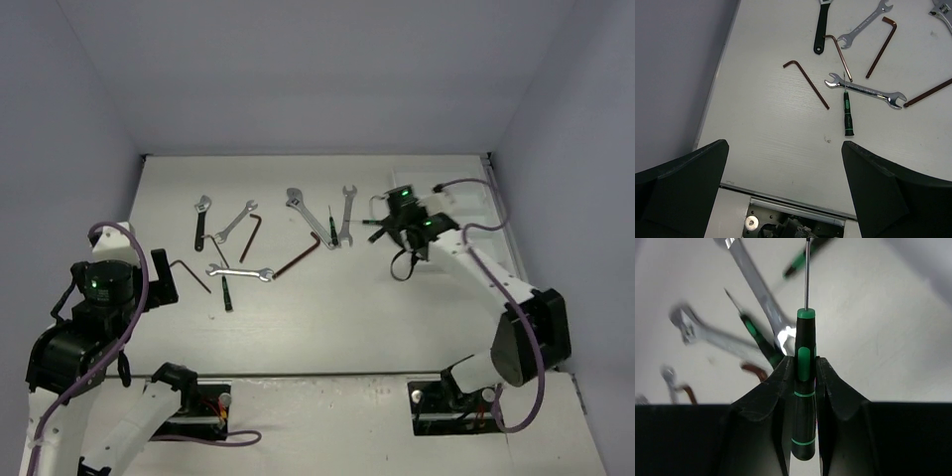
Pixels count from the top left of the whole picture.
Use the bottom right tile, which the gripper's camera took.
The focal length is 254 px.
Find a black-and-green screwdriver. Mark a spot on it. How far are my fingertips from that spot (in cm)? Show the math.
Where the fingertips would meet: pixel (804, 363), depth: about 14.9 cm
Black-and-green screwdriver: pixel (804, 387), depth: about 14.1 cm
Forward = object depth - fingertip depth = 14.1 - 14.9 = -0.8 cm
Right of the fingertips: about 0.0 cm
Down from the fingertips: about 1.2 cm
Total distance = sqrt(forward^2 + right^2 + down^2) = sqrt((-0.8)^2 + 0.0^2 + 1.2^2) = 1.4 cm
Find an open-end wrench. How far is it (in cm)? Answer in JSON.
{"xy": [751, 277], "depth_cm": 33.7}
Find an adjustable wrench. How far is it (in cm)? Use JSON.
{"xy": [704, 332], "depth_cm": 39.6}
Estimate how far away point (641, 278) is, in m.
0.48
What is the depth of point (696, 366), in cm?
43.5
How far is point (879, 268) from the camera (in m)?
0.26
